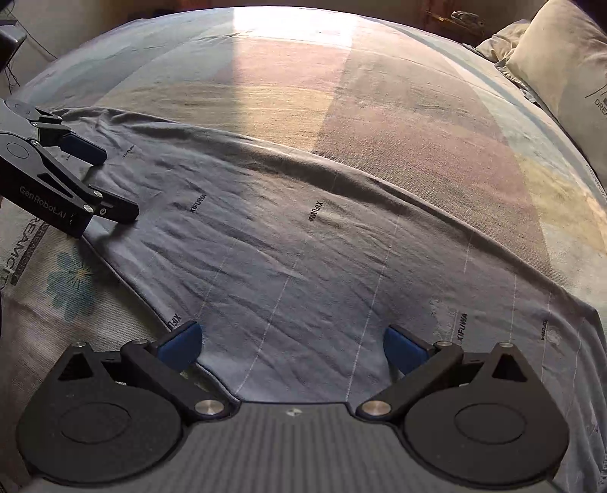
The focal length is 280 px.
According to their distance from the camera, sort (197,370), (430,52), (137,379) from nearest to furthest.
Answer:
(137,379) → (197,370) → (430,52)

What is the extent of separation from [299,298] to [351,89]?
28.4 cm

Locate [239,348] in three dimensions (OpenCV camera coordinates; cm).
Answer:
(-2.8, 4.6, 14.2)

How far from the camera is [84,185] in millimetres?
140

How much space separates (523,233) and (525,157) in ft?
0.558

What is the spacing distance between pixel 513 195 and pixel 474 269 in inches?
5.11

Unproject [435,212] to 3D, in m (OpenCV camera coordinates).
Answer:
(0.107, -0.036, 0.192)

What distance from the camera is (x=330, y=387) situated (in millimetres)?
133

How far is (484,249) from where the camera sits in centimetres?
18.0

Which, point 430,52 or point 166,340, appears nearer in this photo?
point 166,340

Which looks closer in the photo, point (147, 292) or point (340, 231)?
point (147, 292)

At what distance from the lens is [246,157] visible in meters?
0.219

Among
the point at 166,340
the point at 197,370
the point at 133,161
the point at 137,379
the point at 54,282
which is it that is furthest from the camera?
the point at 133,161

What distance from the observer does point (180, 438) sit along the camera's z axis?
4.7cm

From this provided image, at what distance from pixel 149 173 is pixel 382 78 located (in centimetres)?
33.9

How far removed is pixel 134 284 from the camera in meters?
0.158

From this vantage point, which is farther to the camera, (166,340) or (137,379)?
(166,340)

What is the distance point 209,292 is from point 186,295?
14 mm

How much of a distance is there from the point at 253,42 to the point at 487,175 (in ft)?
1.528

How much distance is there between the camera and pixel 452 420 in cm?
4.7

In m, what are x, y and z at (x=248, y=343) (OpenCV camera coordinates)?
(-0.024, 0.044, 0.145)

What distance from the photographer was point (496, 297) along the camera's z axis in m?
0.161

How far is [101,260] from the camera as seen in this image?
170mm
